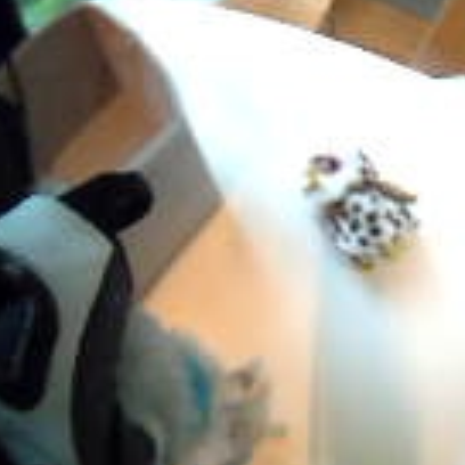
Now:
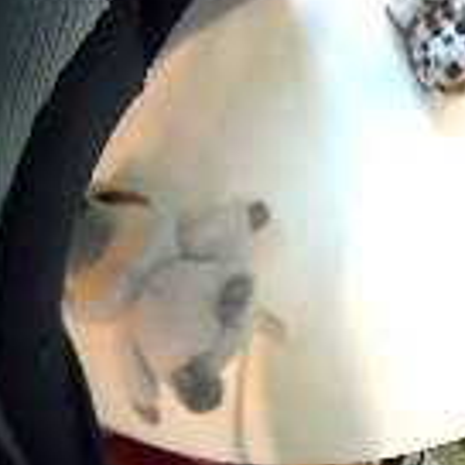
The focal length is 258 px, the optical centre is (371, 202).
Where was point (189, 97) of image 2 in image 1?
[182, 311]
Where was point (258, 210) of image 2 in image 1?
[243, 377]
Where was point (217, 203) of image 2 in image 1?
[215, 378]
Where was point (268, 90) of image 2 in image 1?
[232, 297]
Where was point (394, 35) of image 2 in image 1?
[318, 220]
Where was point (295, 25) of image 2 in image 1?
[240, 240]
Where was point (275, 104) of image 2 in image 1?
[239, 306]
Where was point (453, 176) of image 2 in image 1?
[388, 318]
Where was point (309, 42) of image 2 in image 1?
[253, 252]
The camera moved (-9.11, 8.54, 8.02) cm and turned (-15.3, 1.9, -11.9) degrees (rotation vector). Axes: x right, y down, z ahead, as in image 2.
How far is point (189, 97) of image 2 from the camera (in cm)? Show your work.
Match in image 1: (182, 311)
Lens distortion: too large to triangulate
Depth ≈ 15.1 cm
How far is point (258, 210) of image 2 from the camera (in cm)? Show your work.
Match in image 1: (243, 377)
Lens distortion: too large to triangulate
Depth ≈ 17.0 cm
